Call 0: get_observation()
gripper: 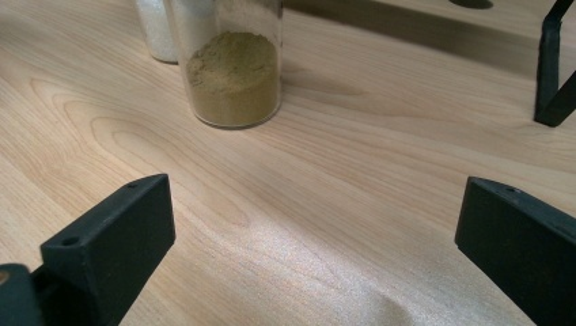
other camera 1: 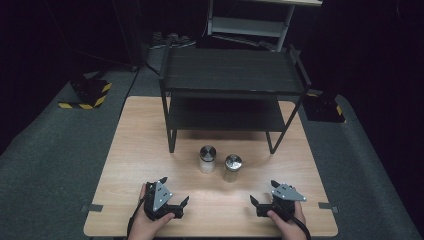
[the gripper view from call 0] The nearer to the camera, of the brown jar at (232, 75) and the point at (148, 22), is the brown jar at (232, 75).
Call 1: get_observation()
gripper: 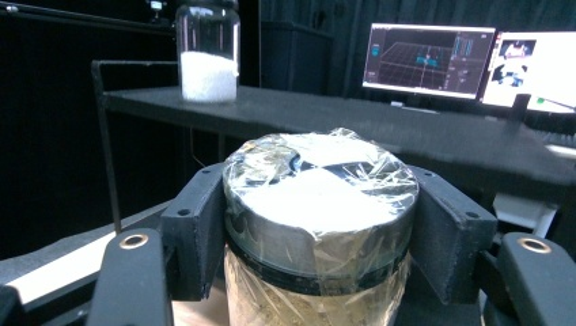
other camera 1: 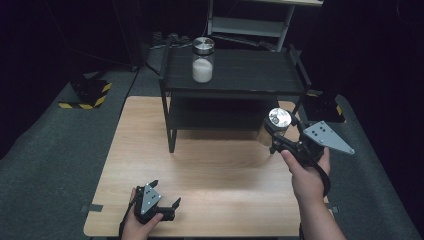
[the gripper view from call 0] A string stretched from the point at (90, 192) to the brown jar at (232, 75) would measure 7.6 cm.
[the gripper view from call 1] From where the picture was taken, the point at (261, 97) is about 36.0 cm away.
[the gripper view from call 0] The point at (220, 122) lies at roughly 14.6 cm from the camera.
